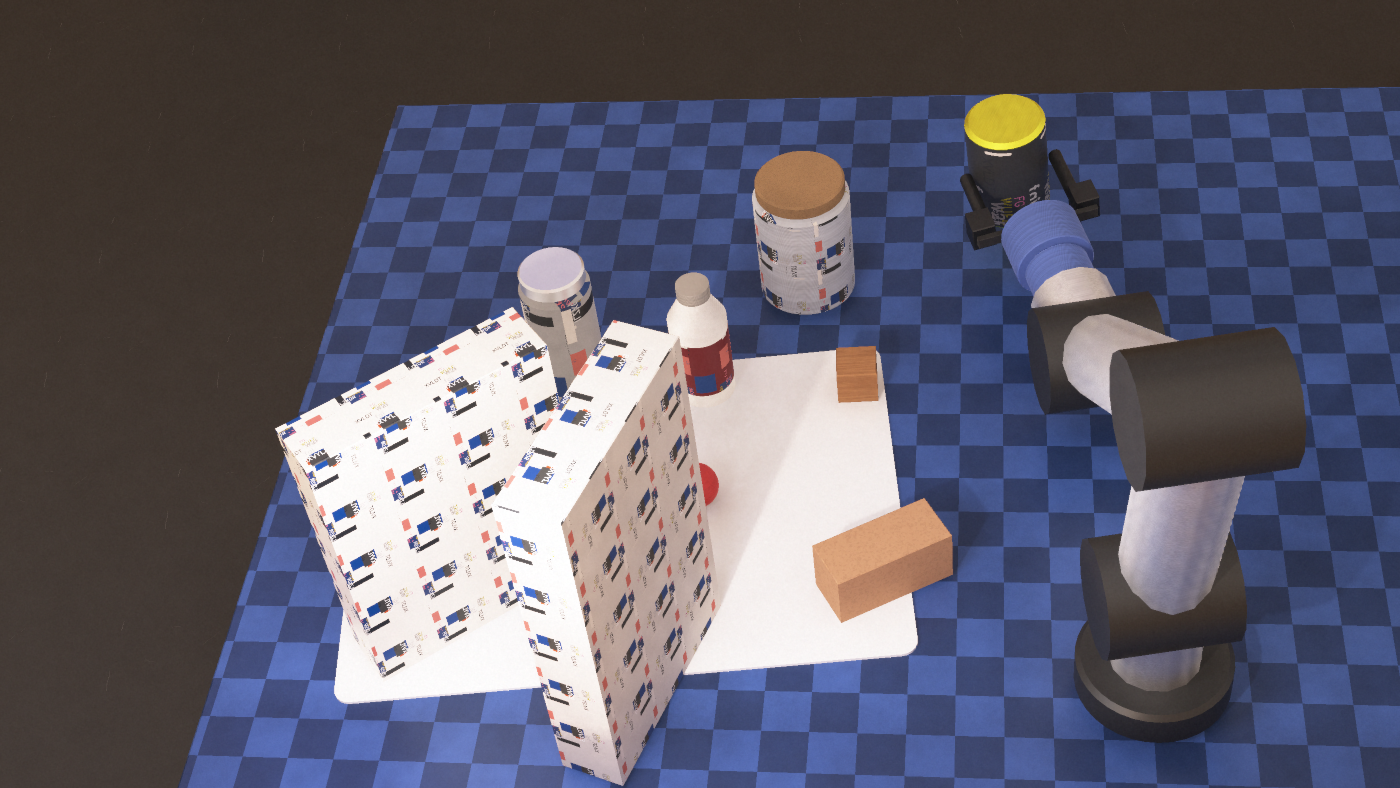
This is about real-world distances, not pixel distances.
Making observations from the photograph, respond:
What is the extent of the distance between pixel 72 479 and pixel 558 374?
156.7 cm

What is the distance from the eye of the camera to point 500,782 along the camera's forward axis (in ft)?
5.145

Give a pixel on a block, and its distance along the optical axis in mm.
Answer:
(856, 374), 1780 mm

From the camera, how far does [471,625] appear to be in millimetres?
1664

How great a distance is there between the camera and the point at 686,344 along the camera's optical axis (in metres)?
1.765

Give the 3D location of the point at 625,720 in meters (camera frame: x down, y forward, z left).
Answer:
(0.248, 1.521, 0.057)

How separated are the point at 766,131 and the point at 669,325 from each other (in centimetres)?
39.7

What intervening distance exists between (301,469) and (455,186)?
669 mm

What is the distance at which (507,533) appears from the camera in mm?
1359

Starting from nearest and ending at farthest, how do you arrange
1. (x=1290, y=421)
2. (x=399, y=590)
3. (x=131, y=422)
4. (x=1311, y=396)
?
1. (x=1290, y=421)
2. (x=399, y=590)
3. (x=1311, y=396)
4. (x=131, y=422)

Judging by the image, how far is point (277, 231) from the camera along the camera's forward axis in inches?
136.45

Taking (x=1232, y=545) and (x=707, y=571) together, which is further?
(x=707, y=571)

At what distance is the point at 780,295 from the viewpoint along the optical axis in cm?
187.9

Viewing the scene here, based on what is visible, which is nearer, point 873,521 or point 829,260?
point 873,521

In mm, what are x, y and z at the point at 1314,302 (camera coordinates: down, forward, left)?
(-84, 1837, -564)

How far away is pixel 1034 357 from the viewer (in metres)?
1.731

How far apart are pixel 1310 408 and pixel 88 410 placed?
82.73 inches

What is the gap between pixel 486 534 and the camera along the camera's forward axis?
160.8 centimetres
